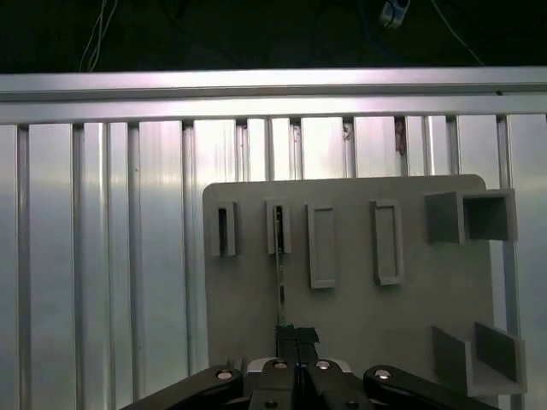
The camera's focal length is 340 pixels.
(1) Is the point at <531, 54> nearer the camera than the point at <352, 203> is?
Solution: Nope.
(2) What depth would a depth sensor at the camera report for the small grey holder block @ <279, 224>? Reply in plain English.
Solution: The camera sees the small grey holder block @ <279, 224> at a depth of 22.0 cm.
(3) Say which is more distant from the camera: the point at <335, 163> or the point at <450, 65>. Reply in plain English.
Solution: When the point at <335, 163> and the point at <450, 65> are compared by camera distance, the farther is the point at <450, 65>.
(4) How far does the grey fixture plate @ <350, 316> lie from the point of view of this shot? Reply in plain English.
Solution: The grey fixture plate @ <350, 316> lies at roughly 24.0 cm from the camera.
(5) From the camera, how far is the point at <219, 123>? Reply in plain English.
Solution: The distance from the camera to the point at <219, 123> is 25.0 cm.
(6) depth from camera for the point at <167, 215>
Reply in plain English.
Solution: The camera's distance to the point at <167, 215> comes out to 24.7 cm.
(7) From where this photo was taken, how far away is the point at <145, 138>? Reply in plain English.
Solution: The camera is separated from the point at <145, 138> by 24.9 cm.
